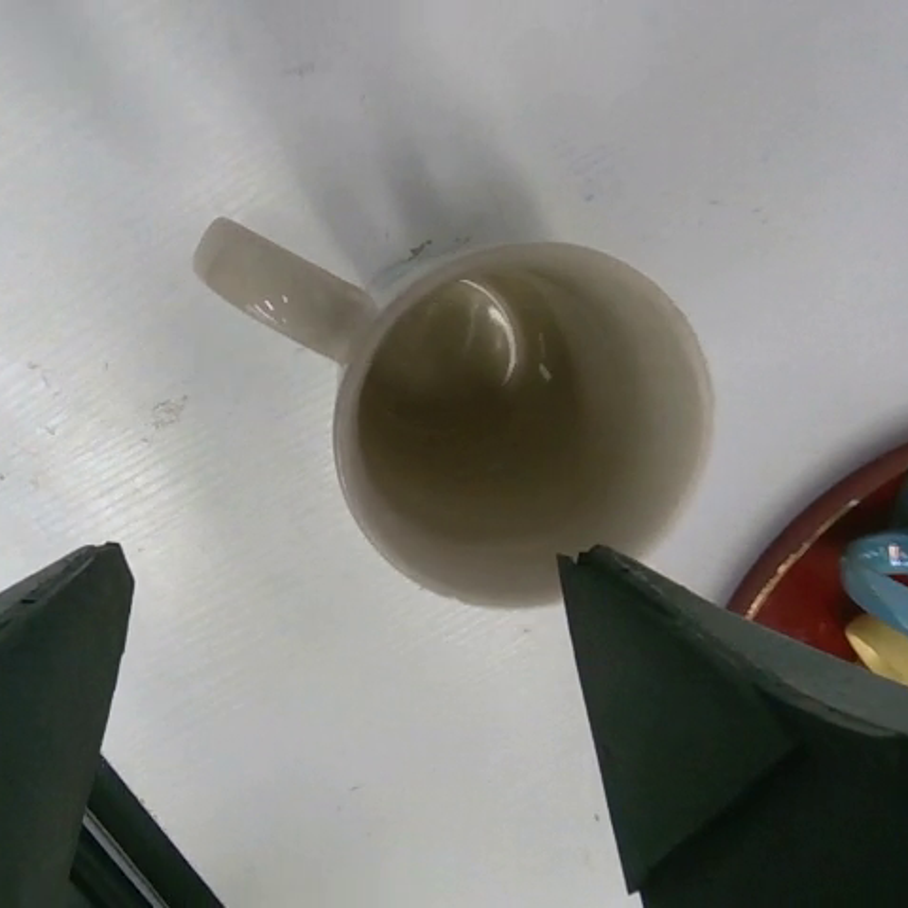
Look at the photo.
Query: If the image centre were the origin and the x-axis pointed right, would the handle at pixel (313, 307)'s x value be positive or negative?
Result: Negative
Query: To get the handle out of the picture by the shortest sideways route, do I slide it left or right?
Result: Left
